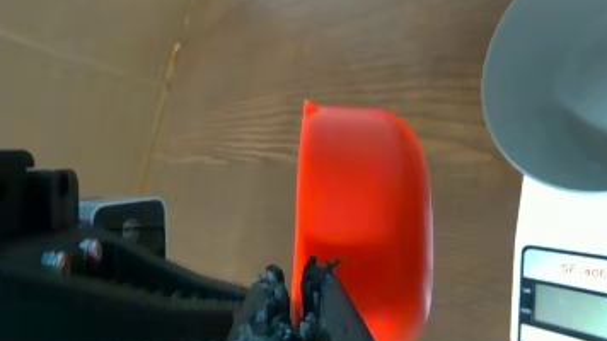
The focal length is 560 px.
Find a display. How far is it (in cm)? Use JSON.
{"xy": [583, 312], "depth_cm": 26.6}
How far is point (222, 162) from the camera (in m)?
0.69
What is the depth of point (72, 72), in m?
0.88
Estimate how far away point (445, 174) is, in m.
0.39
